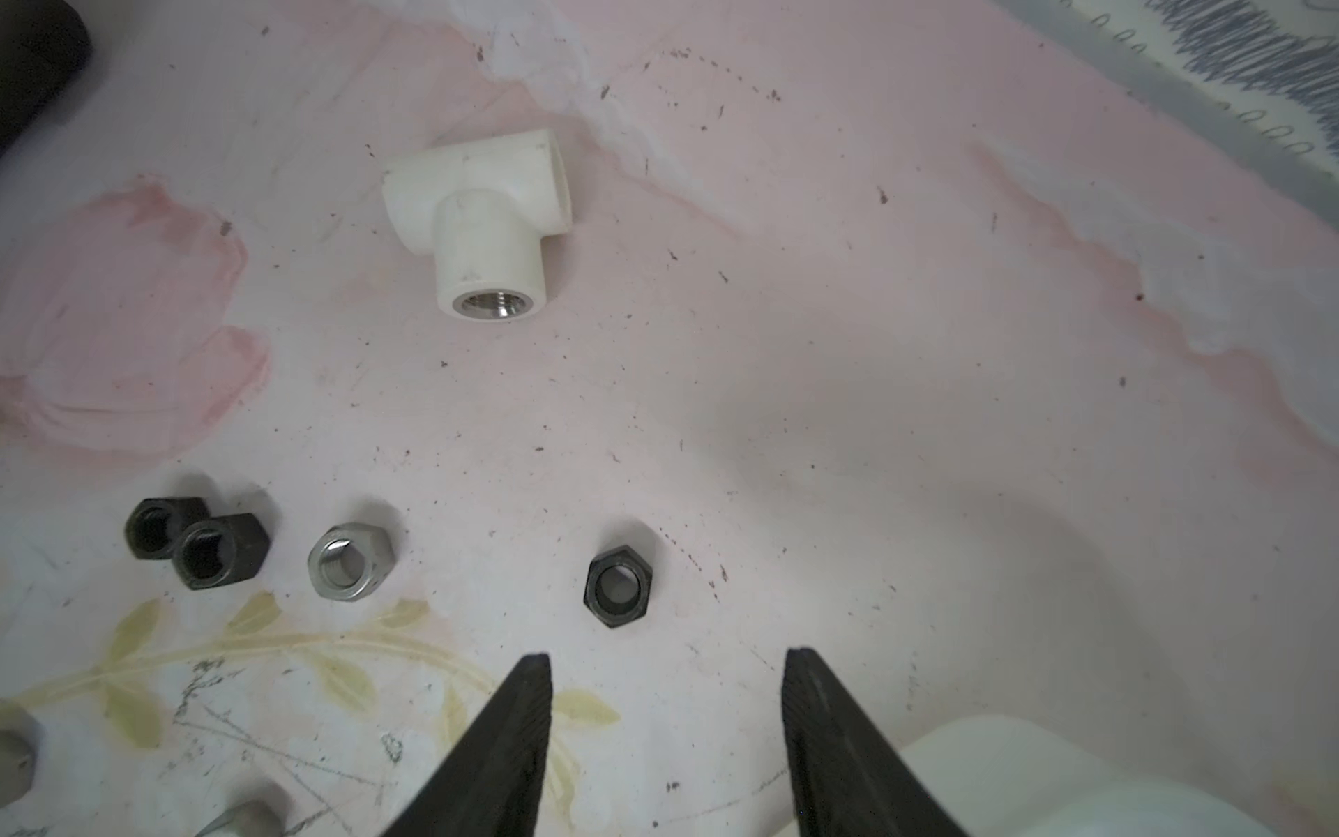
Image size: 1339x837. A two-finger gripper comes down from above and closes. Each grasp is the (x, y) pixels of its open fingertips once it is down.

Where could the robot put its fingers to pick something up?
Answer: [[351, 493], [365, 627]]

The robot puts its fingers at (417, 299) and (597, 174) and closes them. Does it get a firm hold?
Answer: Yes

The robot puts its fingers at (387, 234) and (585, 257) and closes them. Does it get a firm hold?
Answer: Yes

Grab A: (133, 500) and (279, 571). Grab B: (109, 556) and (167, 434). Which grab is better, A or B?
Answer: A

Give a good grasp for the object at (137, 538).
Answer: [[172, 594], [241, 474]]

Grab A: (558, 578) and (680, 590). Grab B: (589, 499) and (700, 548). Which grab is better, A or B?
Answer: A

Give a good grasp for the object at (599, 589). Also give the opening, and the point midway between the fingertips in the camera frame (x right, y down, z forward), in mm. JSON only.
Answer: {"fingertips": [[564, 557], [676, 612]], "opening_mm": 48, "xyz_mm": [-16, 62, 183]}

